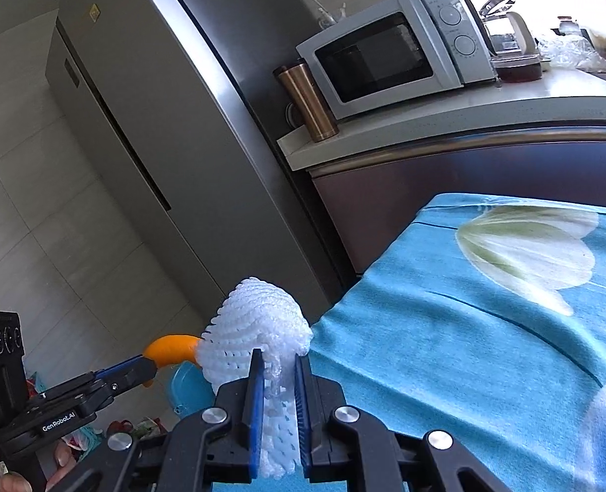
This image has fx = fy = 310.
**Question:** Identify whichever of the spot at column 180, row 199 and the spot at column 520, row 360 lies farther from the camera. Answer in a sentence.
**Answer:** The spot at column 180, row 199 is further.

**Question:** Which is at less depth: the spot at column 266, row 327 or the spot at column 341, row 268? Answer in a sentence.
**Answer:** It's the spot at column 266, row 327.

**Question:** Does the spot at column 248, row 86 or the spot at column 313, row 309 sit farther from the camera? Tell me briefly.
**Answer:** Probably the spot at column 313, row 309.

